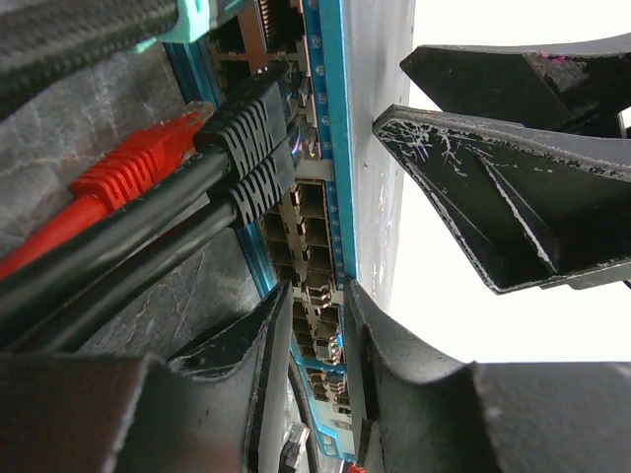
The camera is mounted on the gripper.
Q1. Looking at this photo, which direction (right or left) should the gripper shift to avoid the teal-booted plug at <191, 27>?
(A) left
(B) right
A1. B

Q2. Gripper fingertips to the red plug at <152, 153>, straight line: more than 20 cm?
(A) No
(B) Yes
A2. A

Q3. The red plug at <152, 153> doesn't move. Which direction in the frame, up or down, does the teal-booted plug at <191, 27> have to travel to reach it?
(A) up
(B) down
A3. B

